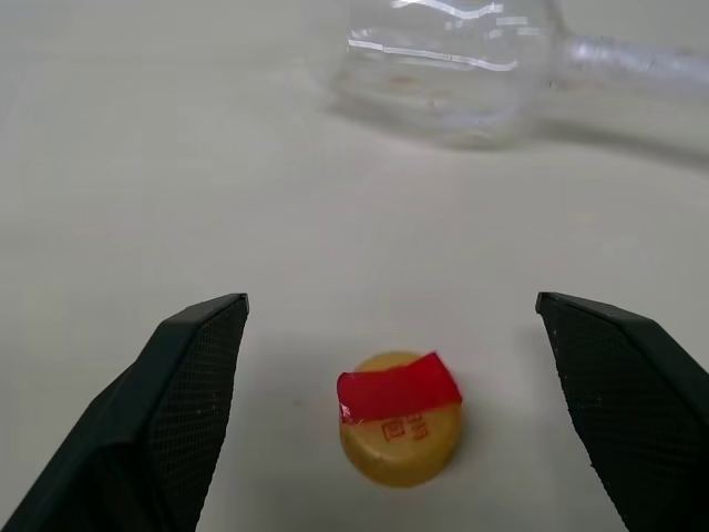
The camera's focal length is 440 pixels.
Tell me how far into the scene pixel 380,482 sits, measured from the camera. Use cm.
About 11 cm from the camera.

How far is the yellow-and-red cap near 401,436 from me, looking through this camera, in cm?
I'd say 11 cm.

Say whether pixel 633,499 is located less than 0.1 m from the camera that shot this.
yep

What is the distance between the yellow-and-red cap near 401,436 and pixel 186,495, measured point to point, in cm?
The distance is about 6 cm.

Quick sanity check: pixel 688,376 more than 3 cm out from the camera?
yep

